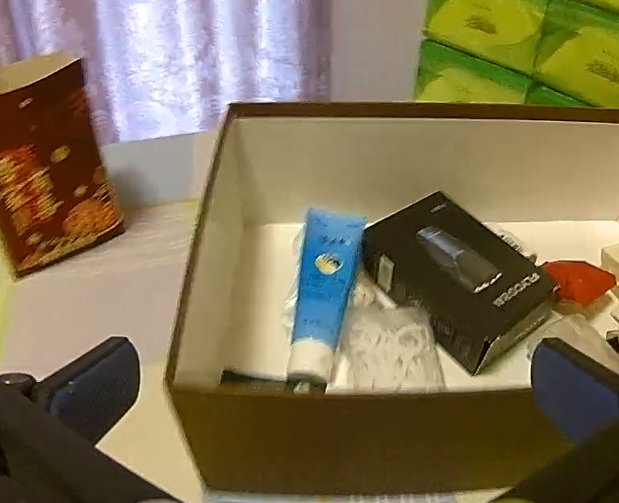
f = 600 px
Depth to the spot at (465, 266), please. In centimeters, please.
40.6 cm, roughly.
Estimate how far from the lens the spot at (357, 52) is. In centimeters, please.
I'd estimate 125.0 cm.
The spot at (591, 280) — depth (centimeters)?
It's about 40.6 cm away.
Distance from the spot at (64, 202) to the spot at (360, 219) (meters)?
About 0.229 m apart.
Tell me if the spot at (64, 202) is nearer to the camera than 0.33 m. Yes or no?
no
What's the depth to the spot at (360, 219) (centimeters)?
45.8 cm, roughly.
